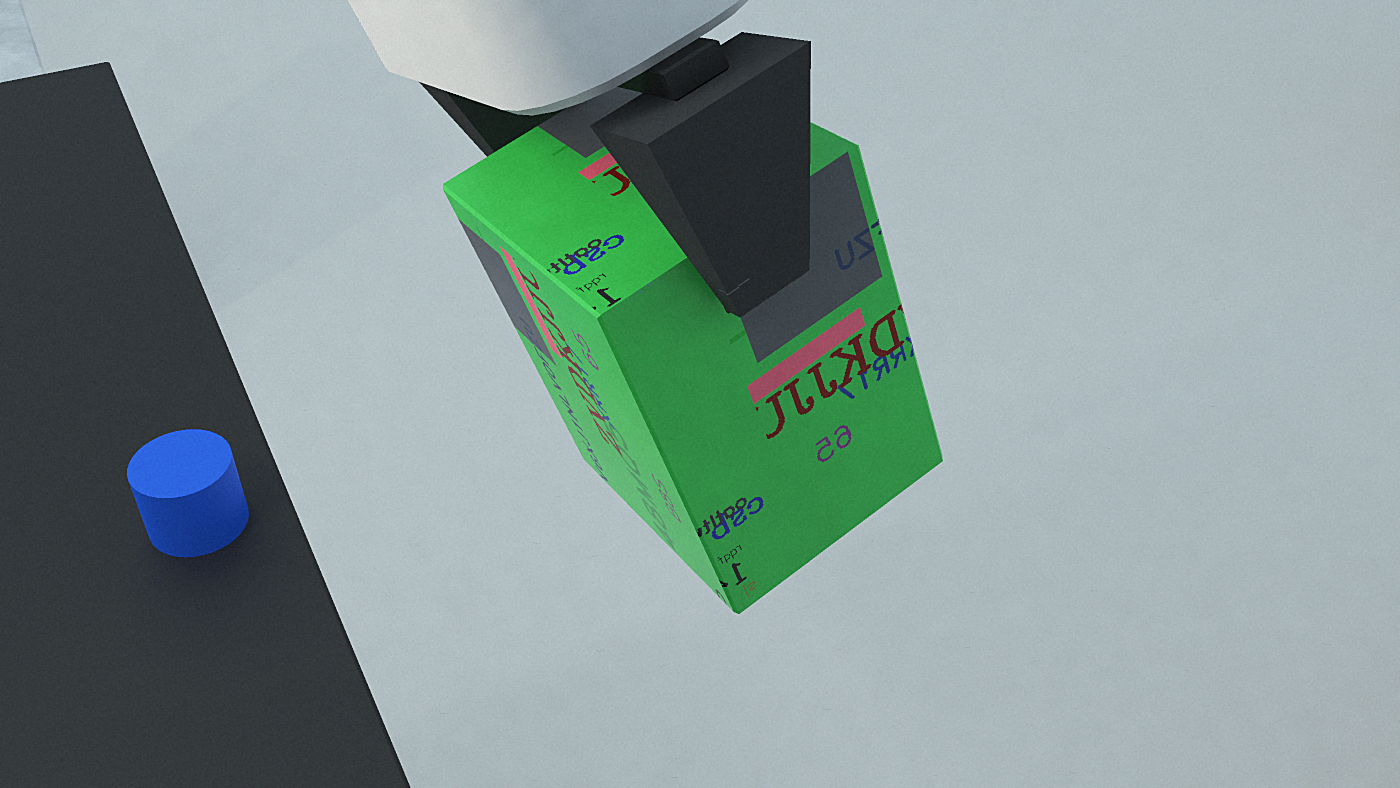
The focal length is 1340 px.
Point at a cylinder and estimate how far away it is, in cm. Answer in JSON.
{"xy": [188, 492], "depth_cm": 62.7}
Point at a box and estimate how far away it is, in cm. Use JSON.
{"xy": [695, 377], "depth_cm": 27.8}
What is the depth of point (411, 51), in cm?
28.0
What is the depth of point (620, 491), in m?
0.354
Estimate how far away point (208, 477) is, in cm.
63.5
